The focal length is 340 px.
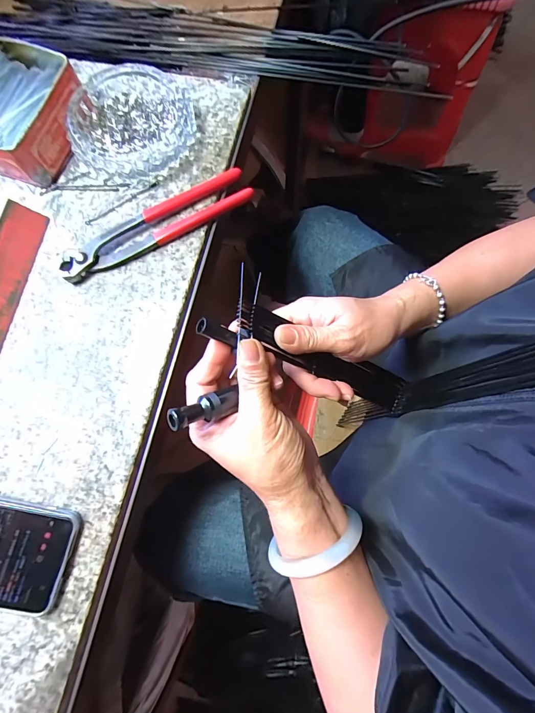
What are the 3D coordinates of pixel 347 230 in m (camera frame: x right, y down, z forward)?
(0.115, -0.180, 0.483)

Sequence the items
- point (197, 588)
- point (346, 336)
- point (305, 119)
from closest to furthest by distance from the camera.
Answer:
point (346, 336) → point (197, 588) → point (305, 119)

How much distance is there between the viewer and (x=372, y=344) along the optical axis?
25.0cm

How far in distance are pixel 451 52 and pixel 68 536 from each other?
52.84 inches

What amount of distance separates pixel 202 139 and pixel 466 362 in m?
0.343

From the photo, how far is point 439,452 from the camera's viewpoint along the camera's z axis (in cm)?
21.6

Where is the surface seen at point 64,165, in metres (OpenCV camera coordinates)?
(-0.218, -0.204, 0.361)

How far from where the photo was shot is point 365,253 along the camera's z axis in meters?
0.469

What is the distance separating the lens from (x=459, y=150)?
1405 millimetres

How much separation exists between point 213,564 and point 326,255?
16.62 inches

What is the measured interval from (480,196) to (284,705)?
170.6 cm

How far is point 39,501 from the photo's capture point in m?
0.284

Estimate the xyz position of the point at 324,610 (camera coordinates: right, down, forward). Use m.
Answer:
(0.036, 0.161, 0.213)

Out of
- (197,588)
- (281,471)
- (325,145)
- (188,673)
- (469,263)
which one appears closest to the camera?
(281,471)

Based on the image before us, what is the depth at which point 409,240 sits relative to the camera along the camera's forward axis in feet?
3.755

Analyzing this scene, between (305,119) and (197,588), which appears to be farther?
(305,119)

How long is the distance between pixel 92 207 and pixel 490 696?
1.505 ft

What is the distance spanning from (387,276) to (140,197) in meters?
0.336

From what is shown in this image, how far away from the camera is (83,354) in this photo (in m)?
0.314

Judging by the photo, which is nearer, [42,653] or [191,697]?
[42,653]

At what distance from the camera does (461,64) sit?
37.54 inches

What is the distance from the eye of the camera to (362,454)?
0.353 meters

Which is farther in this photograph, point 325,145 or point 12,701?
point 325,145
